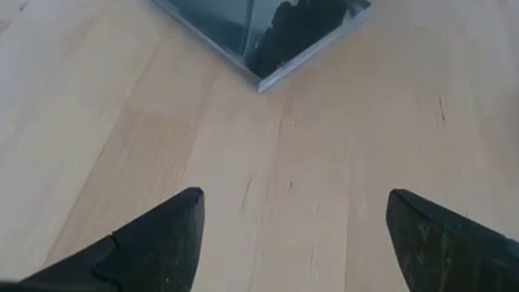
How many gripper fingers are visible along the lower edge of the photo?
Two gripper fingers
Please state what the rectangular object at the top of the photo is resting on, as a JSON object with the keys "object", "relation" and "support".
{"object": "rectangular object", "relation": "on", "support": "wooden surface"}
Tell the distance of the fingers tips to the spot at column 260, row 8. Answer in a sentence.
The spot at column 260, row 8 sits 8.9 inches from the gripper's fingertips.
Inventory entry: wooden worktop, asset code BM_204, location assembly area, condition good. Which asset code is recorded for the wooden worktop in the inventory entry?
BM_204
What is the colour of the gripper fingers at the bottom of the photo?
The gripper fingers are black.
